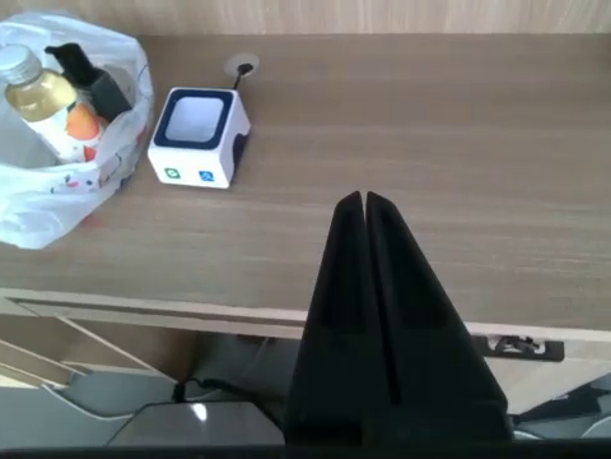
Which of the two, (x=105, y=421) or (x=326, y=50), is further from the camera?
(x=105, y=421)

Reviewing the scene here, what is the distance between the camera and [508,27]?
0.617 metres

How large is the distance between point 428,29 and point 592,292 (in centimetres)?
44.8

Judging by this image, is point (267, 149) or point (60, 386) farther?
point (60, 386)

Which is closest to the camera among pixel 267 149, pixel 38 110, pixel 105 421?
pixel 38 110

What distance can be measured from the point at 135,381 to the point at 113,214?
28.98 inches

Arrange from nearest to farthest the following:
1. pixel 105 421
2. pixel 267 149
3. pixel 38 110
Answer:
pixel 38 110, pixel 267 149, pixel 105 421

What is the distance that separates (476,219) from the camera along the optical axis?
1.523 feet

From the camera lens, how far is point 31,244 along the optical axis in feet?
1.608

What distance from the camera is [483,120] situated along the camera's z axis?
1.794ft

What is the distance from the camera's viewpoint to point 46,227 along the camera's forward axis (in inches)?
18.94

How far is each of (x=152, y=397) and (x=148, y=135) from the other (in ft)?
2.489

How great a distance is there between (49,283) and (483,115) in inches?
22.60

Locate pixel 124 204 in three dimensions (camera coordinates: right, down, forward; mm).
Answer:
(-224, -31, 528)

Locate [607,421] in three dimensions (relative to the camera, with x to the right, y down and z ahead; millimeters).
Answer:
(744, 472, 979)

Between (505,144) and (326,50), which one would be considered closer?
(505,144)

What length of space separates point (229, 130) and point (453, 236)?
29.3cm

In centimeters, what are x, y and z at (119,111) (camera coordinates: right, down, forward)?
(-24.4, -15.5, 55.8)

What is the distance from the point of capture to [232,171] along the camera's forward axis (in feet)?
1.732

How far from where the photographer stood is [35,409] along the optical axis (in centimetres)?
108.7

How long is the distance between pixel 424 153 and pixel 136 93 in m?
0.394

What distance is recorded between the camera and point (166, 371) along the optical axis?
1046mm

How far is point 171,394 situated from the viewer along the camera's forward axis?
3.511 ft
